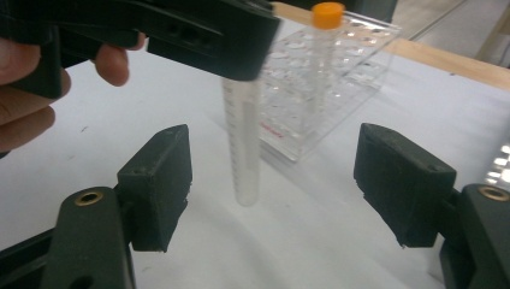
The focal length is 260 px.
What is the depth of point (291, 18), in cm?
50.8
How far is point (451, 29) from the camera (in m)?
1.93
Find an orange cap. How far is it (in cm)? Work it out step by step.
Pixel: (321, 12)
Edges: (313, 16), (342, 16)
Apparent size = 342 - 313 = 29 px
Real size ≈ 1.9 cm
Depth = focal length × real size / apparent size = 260 × 1.9 / 29 = 17.0 cm
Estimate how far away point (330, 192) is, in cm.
21.9
